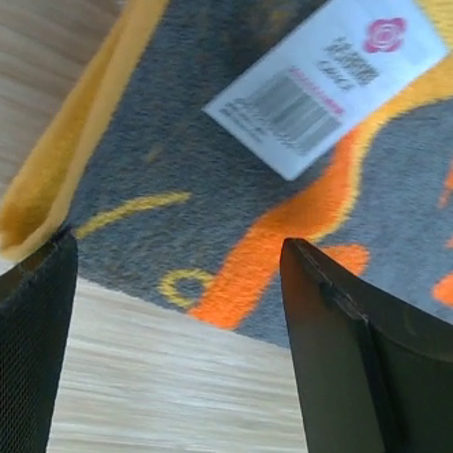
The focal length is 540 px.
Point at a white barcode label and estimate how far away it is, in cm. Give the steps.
Location: (352, 55)
Edge pixels: (249, 148), (413, 2)
Span in pixels = sqrt((413 - 249)^2 + (148 - 2)^2) = 220 px
Real span: about 5.5 cm
Distance = focal length * real span / span in pixels = 540 * 5.5 / 220 = 13.5 cm
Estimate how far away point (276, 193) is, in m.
0.159
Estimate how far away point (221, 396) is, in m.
0.228
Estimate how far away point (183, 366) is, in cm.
20.8
